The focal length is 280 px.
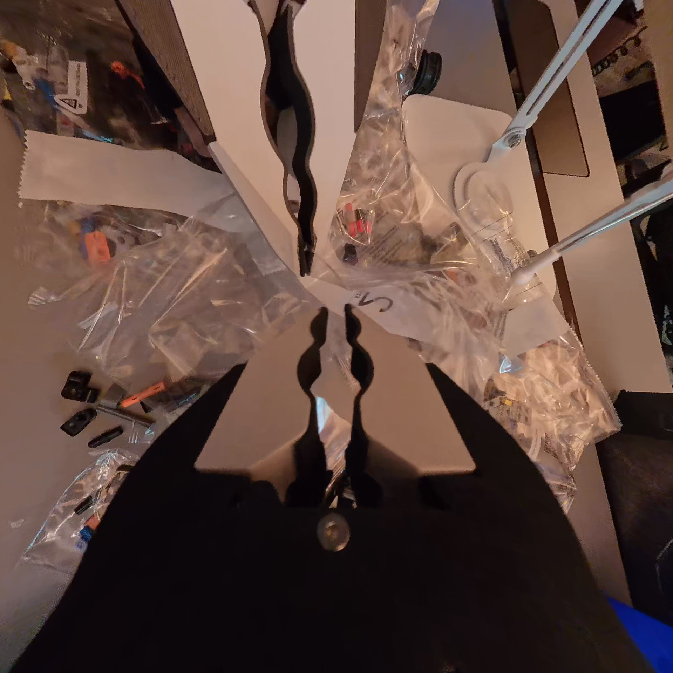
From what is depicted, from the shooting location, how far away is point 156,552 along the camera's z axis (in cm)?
4.7

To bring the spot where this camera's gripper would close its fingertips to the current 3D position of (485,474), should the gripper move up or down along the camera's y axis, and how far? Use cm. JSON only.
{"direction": "down", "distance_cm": 4.6}

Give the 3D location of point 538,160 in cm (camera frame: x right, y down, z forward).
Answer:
(24.7, -21.4, 34.4)

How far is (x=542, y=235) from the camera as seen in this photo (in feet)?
1.057

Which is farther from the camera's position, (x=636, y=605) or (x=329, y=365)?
(x=636, y=605)

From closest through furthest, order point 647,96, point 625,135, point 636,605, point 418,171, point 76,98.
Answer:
1. point 76,98
2. point 418,171
3. point 636,605
4. point 647,96
5. point 625,135

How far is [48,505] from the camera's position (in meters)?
0.155

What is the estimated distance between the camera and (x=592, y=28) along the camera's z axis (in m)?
0.205

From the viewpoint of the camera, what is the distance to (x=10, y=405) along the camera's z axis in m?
0.155

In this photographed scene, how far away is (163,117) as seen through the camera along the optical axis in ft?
0.616

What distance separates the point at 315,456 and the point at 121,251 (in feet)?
0.621

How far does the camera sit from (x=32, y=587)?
149mm

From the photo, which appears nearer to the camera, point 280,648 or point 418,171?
point 280,648

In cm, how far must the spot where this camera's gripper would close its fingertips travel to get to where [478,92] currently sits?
35.2

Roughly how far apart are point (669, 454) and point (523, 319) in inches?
7.11

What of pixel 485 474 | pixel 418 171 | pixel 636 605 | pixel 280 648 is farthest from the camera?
pixel 636 605

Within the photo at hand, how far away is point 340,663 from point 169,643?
0.023m

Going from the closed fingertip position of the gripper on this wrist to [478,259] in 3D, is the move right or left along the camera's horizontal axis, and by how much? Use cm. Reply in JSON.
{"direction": "right", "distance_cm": 13.2}

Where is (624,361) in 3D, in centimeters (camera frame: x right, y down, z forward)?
(35.4, 3.0, 34.7)

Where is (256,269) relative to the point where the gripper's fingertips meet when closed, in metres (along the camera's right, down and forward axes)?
(-0.059, -0.034, 0.055)

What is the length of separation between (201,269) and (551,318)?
301mm

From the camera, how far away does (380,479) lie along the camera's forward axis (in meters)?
0.074

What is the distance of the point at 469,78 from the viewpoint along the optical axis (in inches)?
12.54

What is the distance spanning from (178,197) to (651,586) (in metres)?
0.543

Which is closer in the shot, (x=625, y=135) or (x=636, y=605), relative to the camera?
(x=636, y=605)

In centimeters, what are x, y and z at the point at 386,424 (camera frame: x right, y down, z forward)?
(1.3, 2.3, 7.4)

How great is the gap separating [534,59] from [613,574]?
612 millimetres
